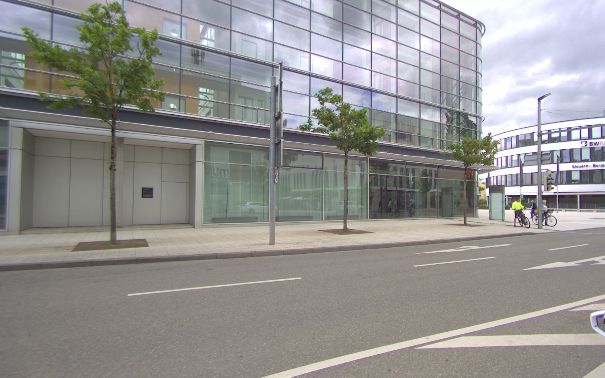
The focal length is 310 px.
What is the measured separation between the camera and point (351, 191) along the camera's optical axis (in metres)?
20.8

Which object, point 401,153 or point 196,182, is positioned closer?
point 196,182

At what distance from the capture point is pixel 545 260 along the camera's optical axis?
24.7 ft

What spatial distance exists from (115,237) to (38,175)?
6.52 m

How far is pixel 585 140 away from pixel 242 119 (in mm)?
63639

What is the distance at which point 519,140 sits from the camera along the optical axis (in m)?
63.0

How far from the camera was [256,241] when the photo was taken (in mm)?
10458

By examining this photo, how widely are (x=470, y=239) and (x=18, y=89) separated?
1842cm

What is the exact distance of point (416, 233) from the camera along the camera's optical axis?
13.3 m

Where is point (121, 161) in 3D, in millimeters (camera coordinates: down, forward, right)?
(-1412, 15124, -8942)

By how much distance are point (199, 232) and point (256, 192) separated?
5382 millimetres

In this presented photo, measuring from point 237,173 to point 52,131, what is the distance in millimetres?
8186

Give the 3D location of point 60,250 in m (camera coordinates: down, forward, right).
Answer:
(1.53, 8.31, -6.53)

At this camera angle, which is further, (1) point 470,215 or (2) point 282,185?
(1) point 470,215

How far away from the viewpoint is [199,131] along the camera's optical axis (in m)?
14.4

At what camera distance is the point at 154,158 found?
52.6 ft

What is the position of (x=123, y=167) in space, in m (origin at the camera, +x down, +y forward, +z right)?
(-1.14, 15.34, -8.93)

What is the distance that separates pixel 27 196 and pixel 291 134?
1265 cm

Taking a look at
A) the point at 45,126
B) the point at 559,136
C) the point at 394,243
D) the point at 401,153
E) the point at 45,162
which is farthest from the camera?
the point at 559,136

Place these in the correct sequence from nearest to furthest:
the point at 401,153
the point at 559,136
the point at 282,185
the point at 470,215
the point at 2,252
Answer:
the point at 2,252, the point at 282,185, the point at 401,153, the point at 470,215, the point at 559,136

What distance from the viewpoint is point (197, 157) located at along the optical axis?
50.1 ft

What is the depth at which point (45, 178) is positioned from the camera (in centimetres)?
1379
